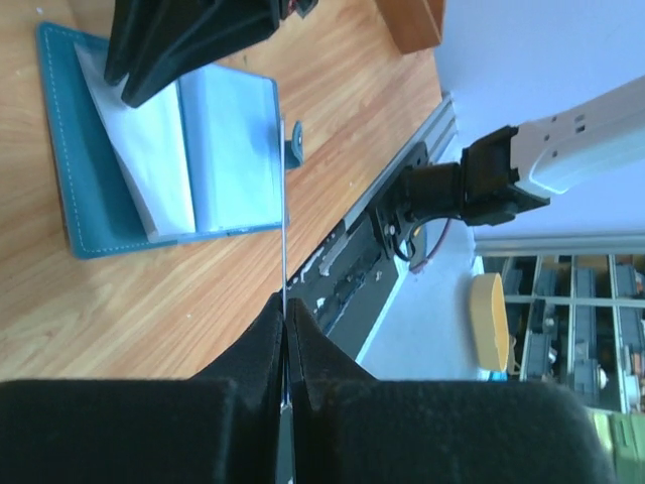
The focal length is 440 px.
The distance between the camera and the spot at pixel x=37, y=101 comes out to 18 cm.
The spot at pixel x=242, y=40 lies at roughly 20 cm from the camera.
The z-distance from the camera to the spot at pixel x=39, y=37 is 18 cm.
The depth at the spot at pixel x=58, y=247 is 18 cm.
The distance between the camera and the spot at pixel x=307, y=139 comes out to 36 cm.
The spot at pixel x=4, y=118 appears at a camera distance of 16 cm.
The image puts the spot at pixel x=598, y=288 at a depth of 479 cm.
